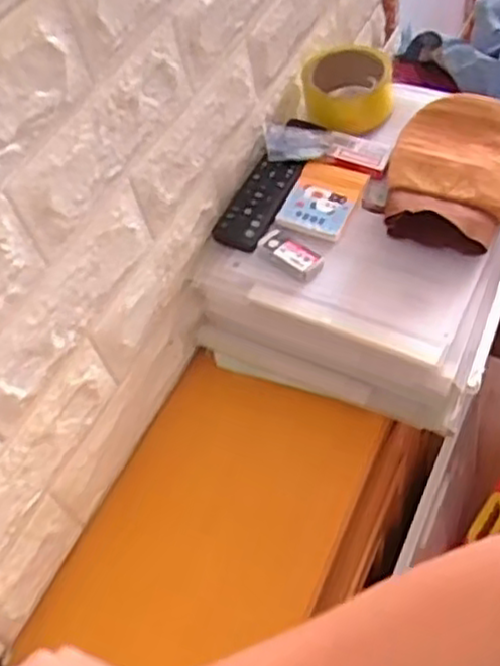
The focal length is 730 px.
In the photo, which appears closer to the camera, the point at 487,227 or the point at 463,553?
the point at 463,553

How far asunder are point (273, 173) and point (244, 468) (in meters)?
0.318

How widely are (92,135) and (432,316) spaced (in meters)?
0.300

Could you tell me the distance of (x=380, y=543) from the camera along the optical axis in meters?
0.835

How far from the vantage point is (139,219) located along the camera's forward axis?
22.74 inches

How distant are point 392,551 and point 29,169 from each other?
24.96 inches

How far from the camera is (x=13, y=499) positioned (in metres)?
0.537

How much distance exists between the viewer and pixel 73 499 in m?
0.610

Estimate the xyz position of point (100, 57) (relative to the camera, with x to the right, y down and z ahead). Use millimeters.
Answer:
(-99, -184, 487)

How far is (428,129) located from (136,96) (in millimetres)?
308

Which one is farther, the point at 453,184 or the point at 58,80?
the point at 453,184

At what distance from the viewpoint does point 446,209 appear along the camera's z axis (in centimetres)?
61.0

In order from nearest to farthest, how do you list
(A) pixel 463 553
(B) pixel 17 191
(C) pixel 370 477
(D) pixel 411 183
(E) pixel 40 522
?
1. (A) pixel 463 553
2. (B) pixel 17 191
3. (E) pixel 40 522
4. (D) pixel 411 183
5. (C) pixel 370 477

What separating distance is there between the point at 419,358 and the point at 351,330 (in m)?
0.061

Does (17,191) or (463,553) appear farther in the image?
(17,191)

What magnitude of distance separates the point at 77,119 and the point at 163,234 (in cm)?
14.8

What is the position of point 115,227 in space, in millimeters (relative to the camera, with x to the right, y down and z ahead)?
(-100, -80, 554)

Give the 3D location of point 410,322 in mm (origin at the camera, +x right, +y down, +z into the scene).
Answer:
(134, -9, 591)

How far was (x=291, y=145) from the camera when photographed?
2.303 ft

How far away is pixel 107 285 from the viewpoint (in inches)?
22.20

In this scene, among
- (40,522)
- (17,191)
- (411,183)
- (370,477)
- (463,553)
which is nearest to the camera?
(463,553)

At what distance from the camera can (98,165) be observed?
0.515 m

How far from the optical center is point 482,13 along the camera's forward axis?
91.4 cm
